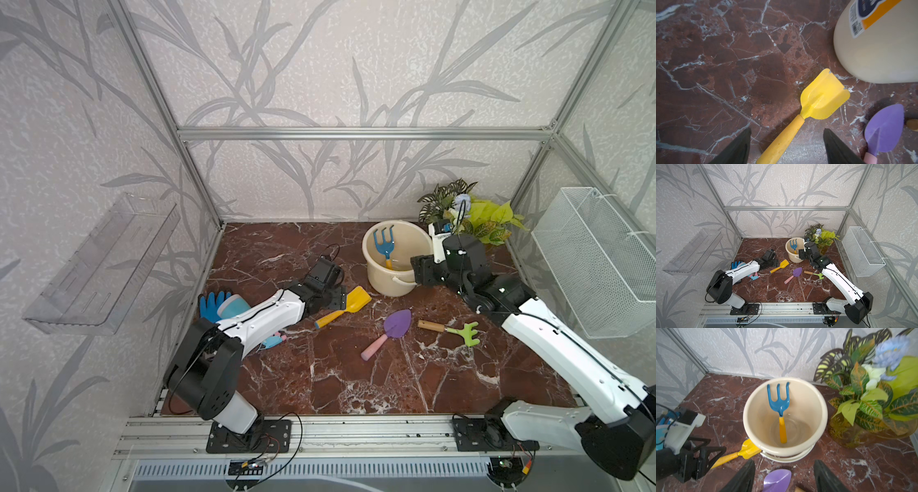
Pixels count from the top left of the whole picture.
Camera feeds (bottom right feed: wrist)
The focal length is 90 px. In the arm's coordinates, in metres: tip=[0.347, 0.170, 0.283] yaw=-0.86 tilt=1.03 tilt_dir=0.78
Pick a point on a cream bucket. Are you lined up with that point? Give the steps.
Cream bucket: pixel (812, 407)
Spot straight below the gripper: (793, 470)
Gap right in the picture: about 0.071 m
Gap up in the picture: about 0.157 m
Picture right, in the arm's axes = (cos(yaw), sin(yaw)) = (cos(-0.86), sin(-0.86)) = (0.652, -0.758)
Picture up, in the arm's axes = (-sin(yaw), cos(yaw)) = (0.758, 0.652)
Move = gap right * picture right + gap up * picture up = 0.071 * (0.652, -0.758) + 0.157 * (0.758, 0.652) = (0.165, 0.049) m
Target = tip + move = (0.347, 0.170) + (0.165, 0.049) = (0.512, 0.219) m
Length of the move = sqrt(0.165^2 + 0.049^2) = 0.172 m
Lined up (within 0.02 m)? 0.172 >= 0.02, so no
